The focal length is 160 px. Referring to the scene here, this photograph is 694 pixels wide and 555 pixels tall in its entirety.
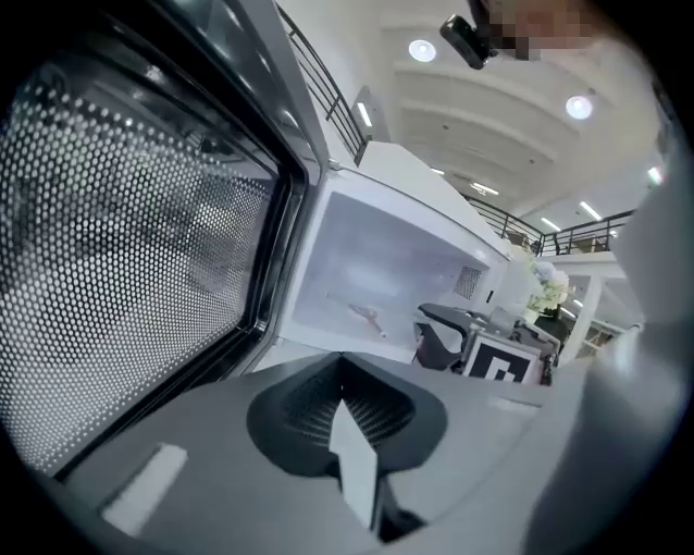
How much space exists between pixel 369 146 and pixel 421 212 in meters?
4.159

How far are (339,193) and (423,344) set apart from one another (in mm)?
216

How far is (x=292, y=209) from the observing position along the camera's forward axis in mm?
132

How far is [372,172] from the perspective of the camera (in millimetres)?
3089

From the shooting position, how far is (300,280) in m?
0.198

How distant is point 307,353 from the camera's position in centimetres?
22.5

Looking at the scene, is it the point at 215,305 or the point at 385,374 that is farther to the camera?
the point at 215,305

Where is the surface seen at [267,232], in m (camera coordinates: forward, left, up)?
(0.130, 0.069, 0.039)

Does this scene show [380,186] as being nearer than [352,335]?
Yes

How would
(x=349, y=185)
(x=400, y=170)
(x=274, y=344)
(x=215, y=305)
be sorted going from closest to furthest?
(x=215, y=305) → (x=349, y=185) → (x=274, y=344) → (x=400, y=170)

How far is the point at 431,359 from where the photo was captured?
7.11 inches

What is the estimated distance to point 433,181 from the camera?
2.771 meters

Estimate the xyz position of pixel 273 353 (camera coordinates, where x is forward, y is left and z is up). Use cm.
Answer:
(20.0, 9.9, -10.3)

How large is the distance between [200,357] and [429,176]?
382.5 cm

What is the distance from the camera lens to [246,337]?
139mm

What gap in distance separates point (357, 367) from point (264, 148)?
136 millimetres

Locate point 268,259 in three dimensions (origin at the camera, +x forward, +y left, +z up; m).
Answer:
(0.141, 0.072, 0.016)

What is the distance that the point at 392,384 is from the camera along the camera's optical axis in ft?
0.219

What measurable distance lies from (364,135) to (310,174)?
15.408 feet

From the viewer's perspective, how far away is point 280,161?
9.2 cm

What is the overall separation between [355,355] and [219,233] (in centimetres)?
11.1

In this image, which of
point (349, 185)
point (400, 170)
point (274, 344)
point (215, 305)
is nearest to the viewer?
point (215, 305)

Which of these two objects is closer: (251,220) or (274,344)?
(251,220)
